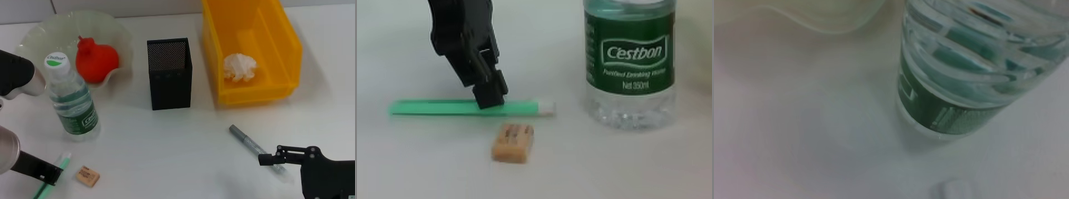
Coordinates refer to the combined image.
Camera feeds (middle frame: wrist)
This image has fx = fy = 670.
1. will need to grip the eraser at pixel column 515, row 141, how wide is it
2.5 centimeters
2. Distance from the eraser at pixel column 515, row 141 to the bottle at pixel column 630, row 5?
11.6 centimeters
